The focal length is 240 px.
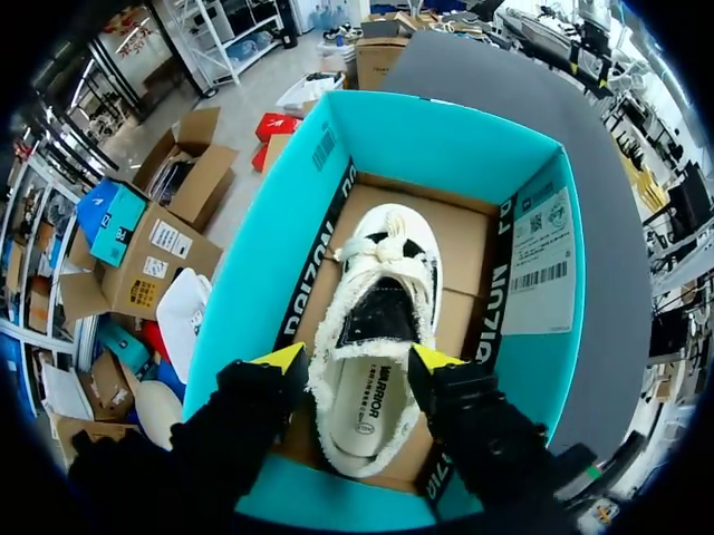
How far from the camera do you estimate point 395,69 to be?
1.338ft

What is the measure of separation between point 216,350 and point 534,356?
0.208m

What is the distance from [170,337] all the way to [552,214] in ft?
3.916

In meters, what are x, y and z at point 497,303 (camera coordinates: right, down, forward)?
(0.127, 0.038, 0.189)

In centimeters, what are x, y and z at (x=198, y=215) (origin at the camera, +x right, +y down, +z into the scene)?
(-78.8, -22.8, 94.3)

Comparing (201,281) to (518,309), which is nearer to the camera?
(518,309)

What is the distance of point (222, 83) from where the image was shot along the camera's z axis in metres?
1.872

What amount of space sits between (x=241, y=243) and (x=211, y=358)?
0.075 meters

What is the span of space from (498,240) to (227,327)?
0.260m

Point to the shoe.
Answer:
(378,317)

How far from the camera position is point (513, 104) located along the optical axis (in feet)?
1.132

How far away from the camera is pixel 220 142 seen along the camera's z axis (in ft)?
4.952

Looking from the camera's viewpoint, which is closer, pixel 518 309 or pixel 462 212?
pixel 518 309

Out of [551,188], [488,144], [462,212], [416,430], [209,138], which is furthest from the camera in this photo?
[209,138]

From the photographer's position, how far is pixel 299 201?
0.175 metres

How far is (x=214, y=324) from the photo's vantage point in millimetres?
118

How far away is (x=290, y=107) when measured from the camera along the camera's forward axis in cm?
113.5

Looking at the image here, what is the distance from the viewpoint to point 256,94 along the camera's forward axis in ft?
5.594

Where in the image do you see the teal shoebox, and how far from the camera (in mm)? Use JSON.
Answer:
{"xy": [446, 145], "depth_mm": 186}
